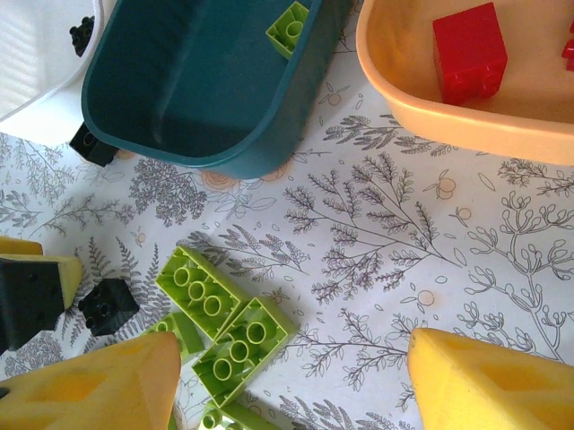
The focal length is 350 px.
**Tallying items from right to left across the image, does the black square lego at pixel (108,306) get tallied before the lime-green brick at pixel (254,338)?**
no

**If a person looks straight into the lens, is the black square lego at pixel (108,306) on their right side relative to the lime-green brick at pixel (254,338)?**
yes

